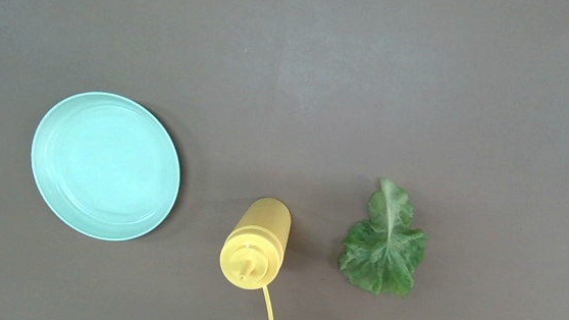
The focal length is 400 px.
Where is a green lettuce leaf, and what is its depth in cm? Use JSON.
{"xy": [382, 244], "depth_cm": 54.7}
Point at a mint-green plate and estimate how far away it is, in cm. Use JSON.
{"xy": [106, 164], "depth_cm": 54.1}
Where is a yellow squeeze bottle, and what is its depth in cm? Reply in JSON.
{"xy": [255, 242], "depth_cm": 39.4}
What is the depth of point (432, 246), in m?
0.567
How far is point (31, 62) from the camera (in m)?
0.515
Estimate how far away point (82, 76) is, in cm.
51.8
